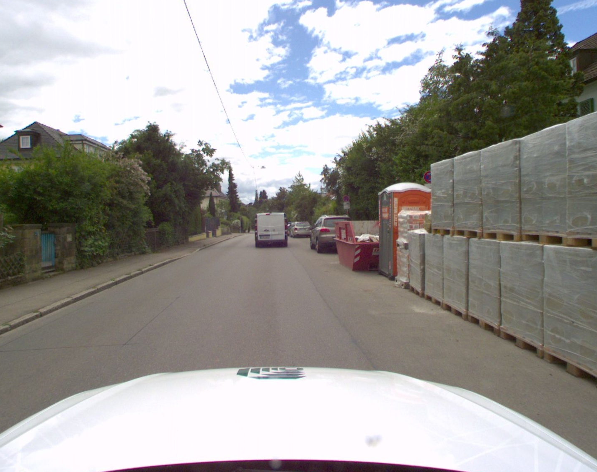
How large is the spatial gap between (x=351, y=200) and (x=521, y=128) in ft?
51.7

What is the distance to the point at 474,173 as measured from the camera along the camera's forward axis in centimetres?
601

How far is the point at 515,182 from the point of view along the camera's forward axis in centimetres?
508

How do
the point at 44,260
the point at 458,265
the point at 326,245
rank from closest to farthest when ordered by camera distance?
the point at 458,265 < the point at 44,260 < the point at 326,245

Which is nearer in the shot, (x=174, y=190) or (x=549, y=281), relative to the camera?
(x=549, y=281)

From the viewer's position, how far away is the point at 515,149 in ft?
16.5

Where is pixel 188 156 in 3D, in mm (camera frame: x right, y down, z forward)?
(-6925, -4875, 24590)

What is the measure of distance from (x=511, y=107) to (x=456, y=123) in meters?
2.39

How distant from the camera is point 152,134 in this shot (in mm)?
23682

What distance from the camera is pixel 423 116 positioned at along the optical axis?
1652 cm

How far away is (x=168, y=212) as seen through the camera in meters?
22.6

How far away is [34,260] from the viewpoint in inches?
380

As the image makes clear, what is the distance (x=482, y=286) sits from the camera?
5838mm

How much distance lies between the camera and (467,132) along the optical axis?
13.5m

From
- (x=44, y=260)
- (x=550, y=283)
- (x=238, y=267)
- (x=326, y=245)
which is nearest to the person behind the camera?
(x=550, y=283)

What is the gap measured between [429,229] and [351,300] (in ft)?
6.18

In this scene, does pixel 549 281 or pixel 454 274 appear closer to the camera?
pixel 549 281

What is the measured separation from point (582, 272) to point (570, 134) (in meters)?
1.30

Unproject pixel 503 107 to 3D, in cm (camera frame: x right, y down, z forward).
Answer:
(653, -411, 1354)

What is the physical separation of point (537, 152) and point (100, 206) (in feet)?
40.7

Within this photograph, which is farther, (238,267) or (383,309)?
(238,267)

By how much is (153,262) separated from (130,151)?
1287 cm

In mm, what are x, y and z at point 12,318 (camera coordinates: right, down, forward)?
(-4577, 1303, 6175)
